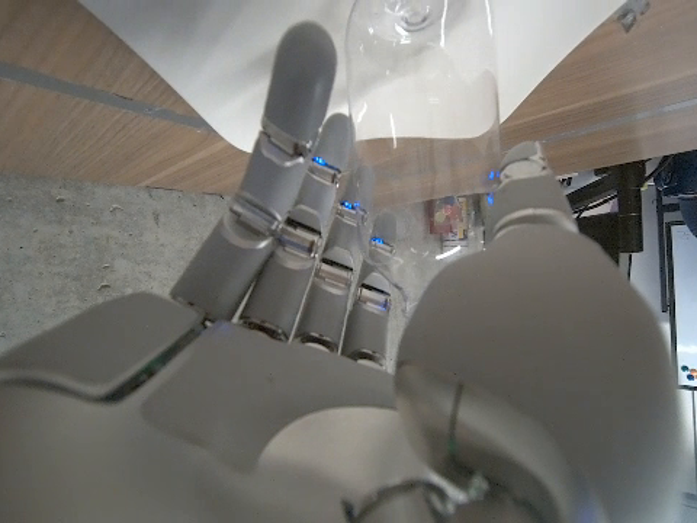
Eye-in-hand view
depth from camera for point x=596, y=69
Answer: I'd say 213mm.
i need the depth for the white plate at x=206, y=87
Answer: Approximately 186mm.
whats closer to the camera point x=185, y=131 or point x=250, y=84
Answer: Point x=250, y=84 sits closer.
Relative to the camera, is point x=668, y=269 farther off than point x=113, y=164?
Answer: Yes
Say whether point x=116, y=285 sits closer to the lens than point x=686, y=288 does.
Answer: Yes
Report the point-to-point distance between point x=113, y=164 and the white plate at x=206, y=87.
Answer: approx 220mm
